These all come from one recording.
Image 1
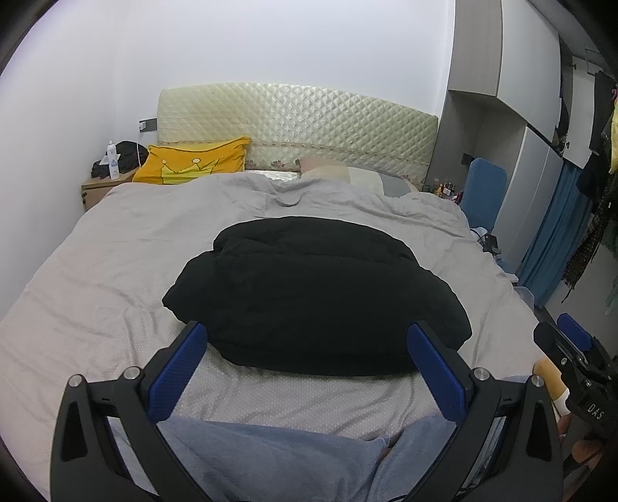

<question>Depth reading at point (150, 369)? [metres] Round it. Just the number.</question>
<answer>0.07</answer>
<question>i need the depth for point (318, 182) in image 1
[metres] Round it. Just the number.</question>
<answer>0.93</answer>
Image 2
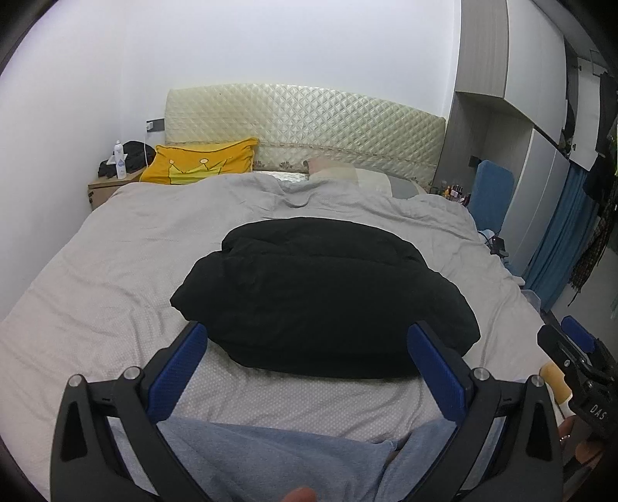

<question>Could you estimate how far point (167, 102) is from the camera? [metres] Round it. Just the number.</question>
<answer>1.00</answer>
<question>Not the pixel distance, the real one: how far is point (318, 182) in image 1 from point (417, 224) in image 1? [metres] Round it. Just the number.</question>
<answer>0.43</answer>
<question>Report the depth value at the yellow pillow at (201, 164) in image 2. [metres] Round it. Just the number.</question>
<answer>1.05</answer>
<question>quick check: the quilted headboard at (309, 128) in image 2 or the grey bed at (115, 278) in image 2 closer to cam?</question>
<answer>grey bed</answer>
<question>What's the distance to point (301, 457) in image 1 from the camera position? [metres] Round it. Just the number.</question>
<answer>0.22</answer>
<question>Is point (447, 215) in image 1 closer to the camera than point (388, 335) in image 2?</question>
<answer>no</answer>
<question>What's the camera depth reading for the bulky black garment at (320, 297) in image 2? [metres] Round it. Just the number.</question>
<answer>0.33</answer>
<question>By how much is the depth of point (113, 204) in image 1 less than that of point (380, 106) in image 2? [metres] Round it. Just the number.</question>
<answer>0.39</answer>
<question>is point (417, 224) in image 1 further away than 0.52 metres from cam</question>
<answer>yes</answer>
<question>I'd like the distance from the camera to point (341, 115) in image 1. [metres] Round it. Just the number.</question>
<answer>1.15</answer>
